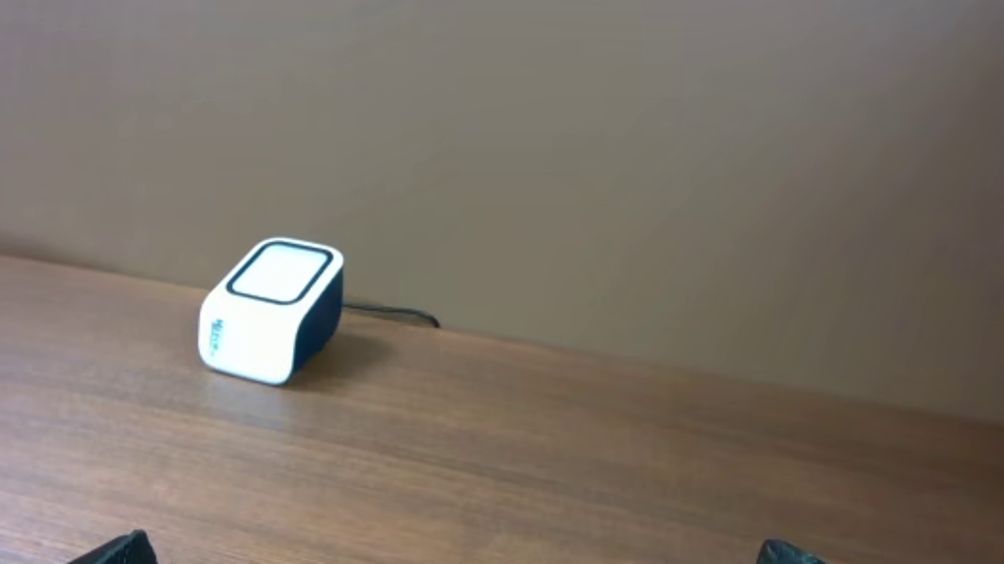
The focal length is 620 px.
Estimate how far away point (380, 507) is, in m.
0.386
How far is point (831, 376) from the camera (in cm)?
59.9
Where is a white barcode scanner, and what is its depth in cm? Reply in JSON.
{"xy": [271, 311], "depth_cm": 49.5}
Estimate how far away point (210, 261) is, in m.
0.678
